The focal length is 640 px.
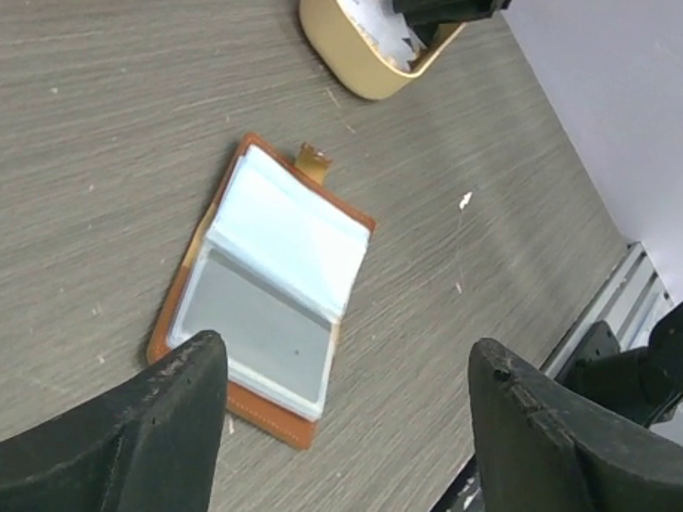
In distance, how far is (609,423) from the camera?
8.8 centimetres

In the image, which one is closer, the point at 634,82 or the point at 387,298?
the point at 387,298

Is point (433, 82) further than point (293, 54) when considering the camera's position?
Yes

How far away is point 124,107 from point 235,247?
0.10m

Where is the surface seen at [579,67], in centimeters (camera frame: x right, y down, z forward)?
(27.8, -21.9, 74.5)

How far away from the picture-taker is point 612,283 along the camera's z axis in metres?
0.69

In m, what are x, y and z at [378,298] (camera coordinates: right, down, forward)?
(0.025, 0.028, 0.426)

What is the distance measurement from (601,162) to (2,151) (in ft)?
2.20

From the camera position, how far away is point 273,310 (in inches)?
13.63

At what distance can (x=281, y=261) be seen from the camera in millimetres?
364

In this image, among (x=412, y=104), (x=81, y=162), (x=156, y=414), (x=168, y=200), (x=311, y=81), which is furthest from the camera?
(x=412, y=104)

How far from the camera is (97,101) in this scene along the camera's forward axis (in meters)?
0.34

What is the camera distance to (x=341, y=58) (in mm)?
462

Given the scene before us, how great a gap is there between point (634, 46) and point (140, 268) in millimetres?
625

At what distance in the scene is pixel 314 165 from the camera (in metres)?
0.40

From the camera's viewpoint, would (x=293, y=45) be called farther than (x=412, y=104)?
No

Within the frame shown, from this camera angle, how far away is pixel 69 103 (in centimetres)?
32.3

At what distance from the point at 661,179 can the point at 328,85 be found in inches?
18.51

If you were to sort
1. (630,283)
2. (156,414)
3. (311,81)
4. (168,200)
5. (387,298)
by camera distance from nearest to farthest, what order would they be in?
(156,414) → (168,200) → (387,298) → (311,81) → (630,283)

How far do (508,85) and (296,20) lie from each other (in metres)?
0.30

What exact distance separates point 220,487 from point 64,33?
24.3 cm

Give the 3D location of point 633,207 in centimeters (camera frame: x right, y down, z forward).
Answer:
(35.3, -5.8, 77.0)

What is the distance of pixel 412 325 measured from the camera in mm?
439
